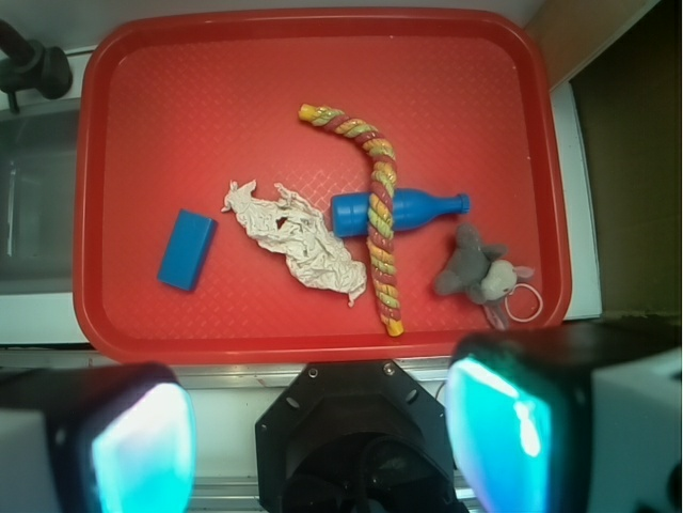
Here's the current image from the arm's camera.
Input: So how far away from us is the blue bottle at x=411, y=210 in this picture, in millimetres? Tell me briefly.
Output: Somewhere near 267 mm.
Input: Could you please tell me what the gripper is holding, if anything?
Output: Nothing at all.
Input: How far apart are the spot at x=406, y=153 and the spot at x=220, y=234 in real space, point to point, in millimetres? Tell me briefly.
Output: I'd say 172 mm.
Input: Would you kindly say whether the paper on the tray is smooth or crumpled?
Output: The paper is crumpled.
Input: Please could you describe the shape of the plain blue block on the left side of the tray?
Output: It is a rectangular block.
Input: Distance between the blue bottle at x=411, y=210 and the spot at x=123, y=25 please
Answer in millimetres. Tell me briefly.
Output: About 300 mm.
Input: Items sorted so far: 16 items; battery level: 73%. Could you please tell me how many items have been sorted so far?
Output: 16 items.
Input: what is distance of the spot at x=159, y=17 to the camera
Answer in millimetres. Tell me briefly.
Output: Looks like 292 mm.
